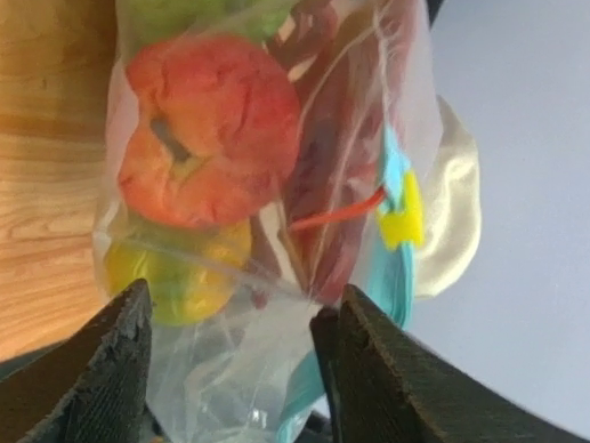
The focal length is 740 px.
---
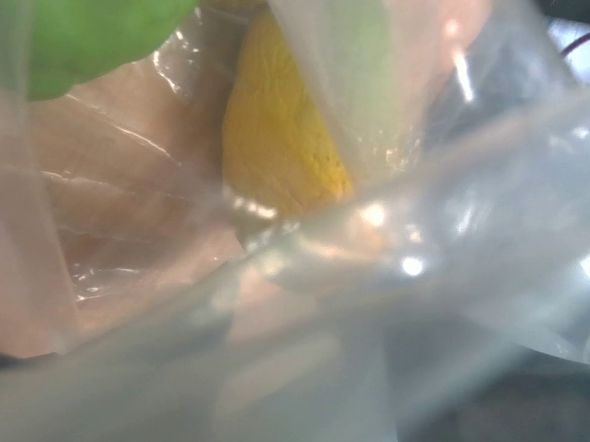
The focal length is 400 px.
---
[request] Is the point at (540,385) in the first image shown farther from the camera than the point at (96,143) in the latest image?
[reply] yes
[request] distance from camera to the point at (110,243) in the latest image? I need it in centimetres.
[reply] 13.3
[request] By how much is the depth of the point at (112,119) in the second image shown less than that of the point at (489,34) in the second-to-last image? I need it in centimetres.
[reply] 64.4
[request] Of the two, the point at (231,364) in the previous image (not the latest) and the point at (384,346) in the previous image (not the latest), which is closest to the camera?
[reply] point at (384,346) in the previous image (not the latest)
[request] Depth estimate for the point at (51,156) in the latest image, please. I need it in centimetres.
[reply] 11.1
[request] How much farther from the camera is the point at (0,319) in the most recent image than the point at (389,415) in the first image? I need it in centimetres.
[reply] 2.4
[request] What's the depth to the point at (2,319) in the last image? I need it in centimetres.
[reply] 11.5
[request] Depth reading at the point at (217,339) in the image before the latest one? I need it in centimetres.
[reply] 23.2
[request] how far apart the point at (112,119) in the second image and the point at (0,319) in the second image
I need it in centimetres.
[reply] 6.5
